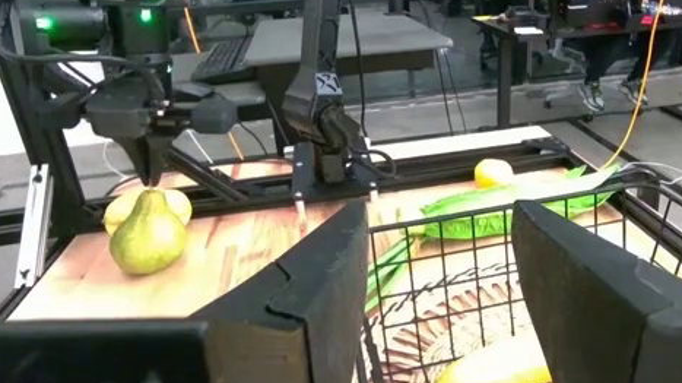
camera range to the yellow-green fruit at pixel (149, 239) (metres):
0.521
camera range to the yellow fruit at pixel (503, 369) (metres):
0.354
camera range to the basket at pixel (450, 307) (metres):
0.461
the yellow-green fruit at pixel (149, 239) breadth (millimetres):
70
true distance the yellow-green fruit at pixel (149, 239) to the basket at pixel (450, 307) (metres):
0.336
